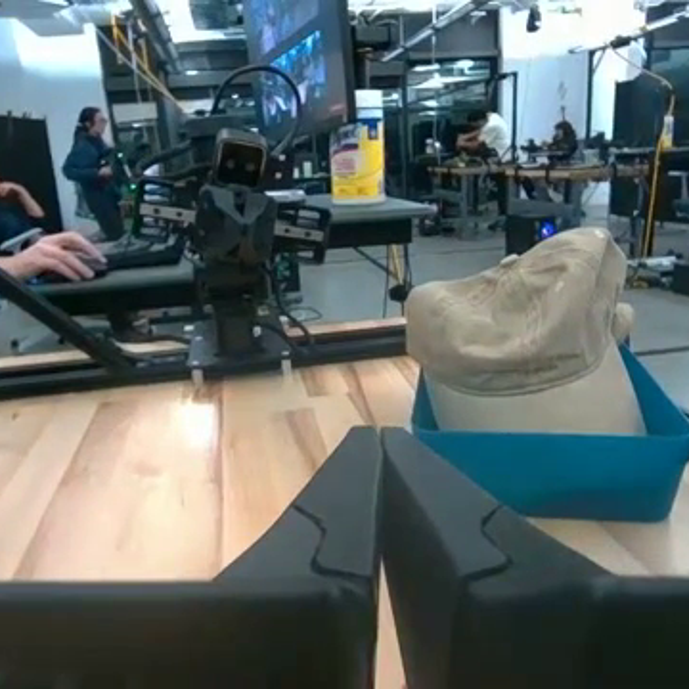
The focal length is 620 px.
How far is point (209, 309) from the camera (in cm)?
75.0
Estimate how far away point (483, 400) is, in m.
0.48
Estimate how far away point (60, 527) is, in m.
0.46
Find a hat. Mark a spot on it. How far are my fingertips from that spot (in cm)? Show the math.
Where the fingertips would meet: at (381, 455), depth ~ 10.9 cm
Hat: at (511, 343), depth ~ 47.7 cm
Forward = object depth - fingertip depth = 47.7 - 10.9 = 36.8 cm
Right of the fingertips ~ 13.6 cm
Down from the fingertips ~ -2.3 cm
Straight-line distance = sqrt(forward**2 + right**2 + down**2) = sqrt(36.8**2 + 13.6**2 + (-2.3)**2) = 39.3 cm
